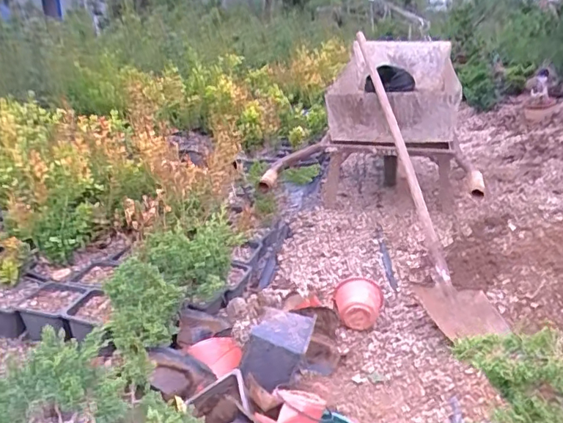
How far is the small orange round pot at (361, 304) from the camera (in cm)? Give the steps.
Endpoints: (358, 277), (358, 330)
True size ~ 14.7 cm
Size in pixels = 330 - 277 = 53 px
Focal length ~ 500 px
Distance = focal length * true size / size in pixels = 500 * 14.7 / 53 = 138.7 cm
